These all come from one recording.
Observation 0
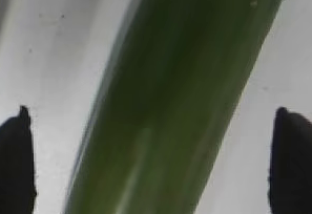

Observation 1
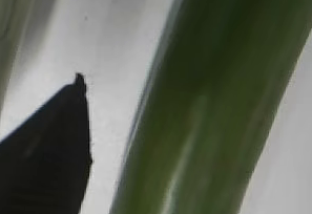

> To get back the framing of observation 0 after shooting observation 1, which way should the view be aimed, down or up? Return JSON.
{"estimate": "up"}
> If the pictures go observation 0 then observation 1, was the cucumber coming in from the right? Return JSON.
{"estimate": "no"}
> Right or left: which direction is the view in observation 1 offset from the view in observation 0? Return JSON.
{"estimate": "left"}
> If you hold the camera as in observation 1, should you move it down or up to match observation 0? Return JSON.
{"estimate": "up"}
